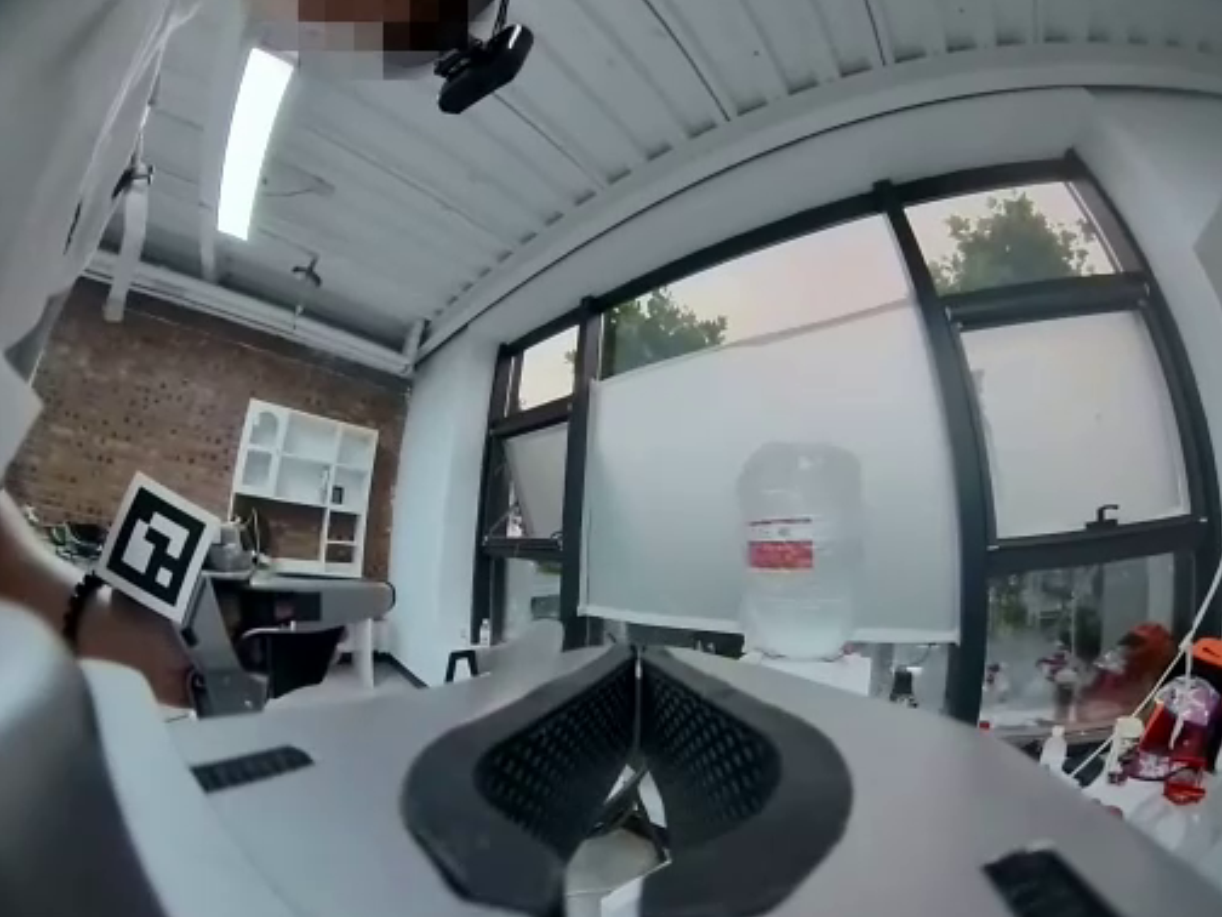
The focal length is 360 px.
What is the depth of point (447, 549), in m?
2.188
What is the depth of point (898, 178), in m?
1.121
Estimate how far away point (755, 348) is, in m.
1.494
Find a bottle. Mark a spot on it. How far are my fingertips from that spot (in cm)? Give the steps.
Where the fingertips would meet: at (623, 644), depth ≈ 10.7 cm
Bottle: at (798, 491), depth ≈ 69.1 cm
Ahead = object depth - fingertip depth = 69.1 - 10.7 = 58.4 cm
Right of the fingertips ≈ 30.8 cm
Down from the fingertips ≈ -1.5 cm
Total distance = √(ahead² + right² + down²) = √(58.4² + 30.8² + (-1.5)²) = 66.0 cm
